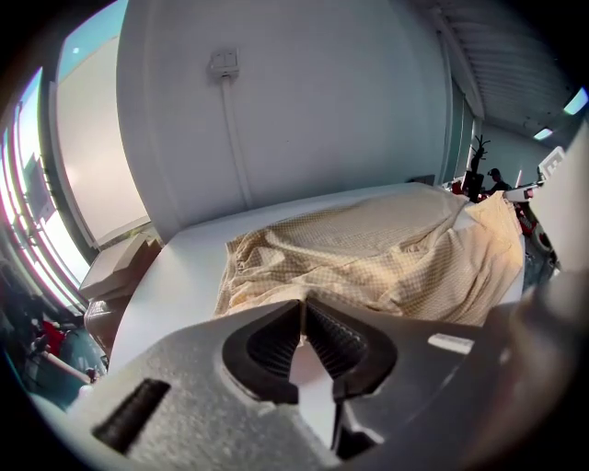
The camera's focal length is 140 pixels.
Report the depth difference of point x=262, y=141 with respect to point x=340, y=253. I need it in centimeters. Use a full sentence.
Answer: Point x=262, y=141 is more remote from the camera than point x=340, y=253 by 18.7cm.
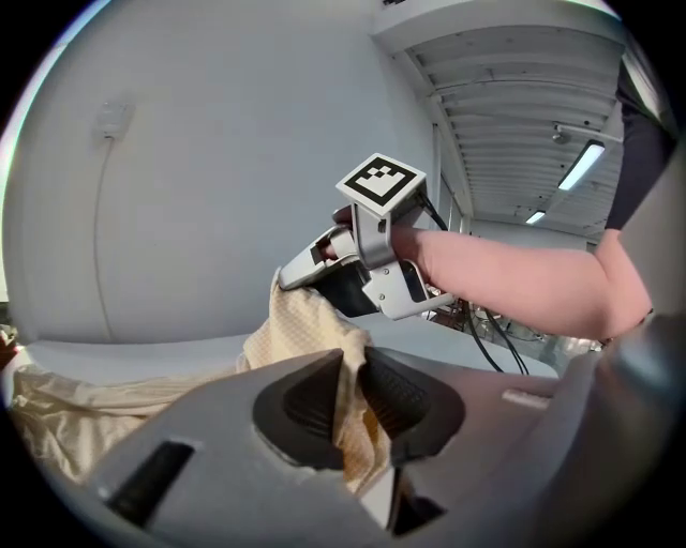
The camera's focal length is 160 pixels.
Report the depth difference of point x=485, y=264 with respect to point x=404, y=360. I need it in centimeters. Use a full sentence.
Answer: Point x=485, y=264 is more remote from the camera than point x=404, y=360 by 3.5cm.
